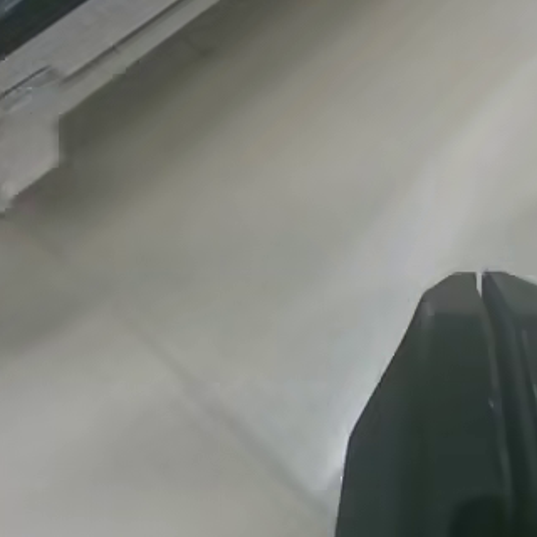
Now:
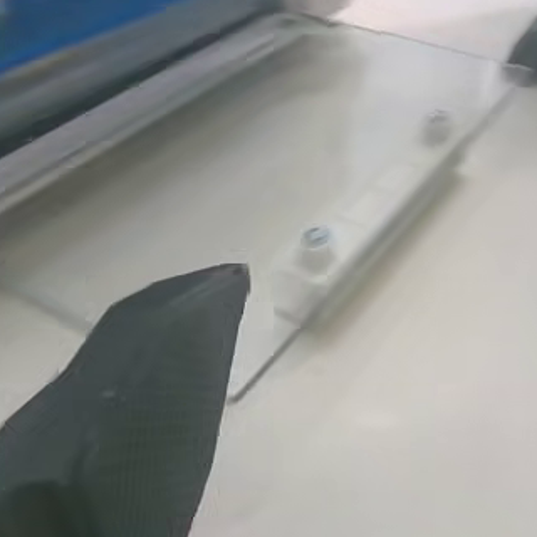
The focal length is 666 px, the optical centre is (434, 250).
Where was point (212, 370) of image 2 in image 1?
on the gripper
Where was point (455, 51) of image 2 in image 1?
out of view
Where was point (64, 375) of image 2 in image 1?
on the gripper
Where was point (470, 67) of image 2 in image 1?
out of view
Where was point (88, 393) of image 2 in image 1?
on the gripper
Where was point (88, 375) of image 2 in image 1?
on the gripper
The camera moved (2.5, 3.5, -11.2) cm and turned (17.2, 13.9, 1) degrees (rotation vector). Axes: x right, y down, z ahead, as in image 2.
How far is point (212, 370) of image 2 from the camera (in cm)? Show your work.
Same point in image 1: it moves with the camera, so can't triangulate
Estimated depth ≈ 8.4 cm
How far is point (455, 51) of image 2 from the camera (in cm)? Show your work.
Same point in image 1: out of view, so can't triangulate
Estimated depth ≈ 40.4 cm
